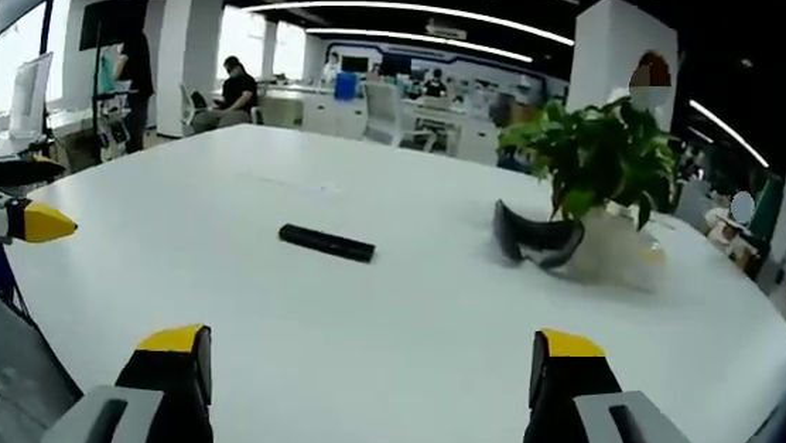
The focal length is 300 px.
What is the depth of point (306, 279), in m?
0.36
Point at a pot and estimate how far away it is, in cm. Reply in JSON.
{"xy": [609, 246], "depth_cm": 38.4}
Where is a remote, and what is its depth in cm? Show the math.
Pixel: (328, 241)
Opposite edges: (278, 231), (372, 254)
Size in the image = sqrt((372 - 278)^2 + (254 - 231)^2) = 97 px
Physical size: about 14.9 cm
Distance = focal length * physical size / size in the image = 300 * 14.9 / 97 = 46.1 cm
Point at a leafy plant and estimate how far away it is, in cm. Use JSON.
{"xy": [604, 156], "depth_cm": 36.4}
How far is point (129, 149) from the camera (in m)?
1.94
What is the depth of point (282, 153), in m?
0.89
